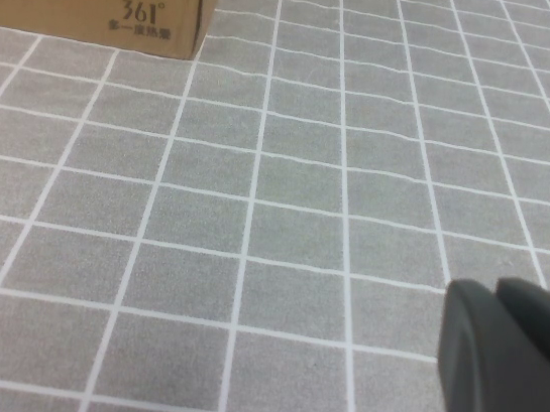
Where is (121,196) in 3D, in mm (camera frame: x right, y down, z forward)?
(-74, -4, 292)

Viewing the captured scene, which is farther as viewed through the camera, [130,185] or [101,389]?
[130,185]

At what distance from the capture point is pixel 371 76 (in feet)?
1.360

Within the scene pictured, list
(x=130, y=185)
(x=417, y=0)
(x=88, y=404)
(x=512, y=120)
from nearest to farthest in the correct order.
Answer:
(x=88, y=404) < (x=130, y=185) < (x=512, y=120) < (x=417, y=0)

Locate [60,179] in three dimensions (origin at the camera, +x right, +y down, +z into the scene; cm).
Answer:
(-10.4, -1.3, 29.2)

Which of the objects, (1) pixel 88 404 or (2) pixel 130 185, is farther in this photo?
(2) pixel 130 185

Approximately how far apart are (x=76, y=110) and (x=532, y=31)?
37.6 centimetres

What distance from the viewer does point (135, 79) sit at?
362 millimetres

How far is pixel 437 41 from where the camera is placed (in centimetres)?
46.8

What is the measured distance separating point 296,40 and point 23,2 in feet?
0.586

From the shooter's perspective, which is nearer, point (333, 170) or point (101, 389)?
point (101, 389)

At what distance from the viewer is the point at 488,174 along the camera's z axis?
0.359 metres

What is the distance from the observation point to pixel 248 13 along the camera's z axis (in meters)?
0.446

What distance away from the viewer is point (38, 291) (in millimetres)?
245

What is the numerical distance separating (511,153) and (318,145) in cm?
12.2

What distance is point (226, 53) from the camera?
15.81 inches

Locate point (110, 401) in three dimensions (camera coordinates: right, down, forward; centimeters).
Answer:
(-5.9, 7.1, 21.8)

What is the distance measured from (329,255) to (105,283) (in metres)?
0.104

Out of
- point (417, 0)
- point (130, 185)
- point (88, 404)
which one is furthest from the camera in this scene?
point (417, 0)

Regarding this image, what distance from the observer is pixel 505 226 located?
0.328 metres

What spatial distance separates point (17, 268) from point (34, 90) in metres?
0.128

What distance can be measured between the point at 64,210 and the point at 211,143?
90 mm

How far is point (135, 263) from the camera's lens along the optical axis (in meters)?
0.264
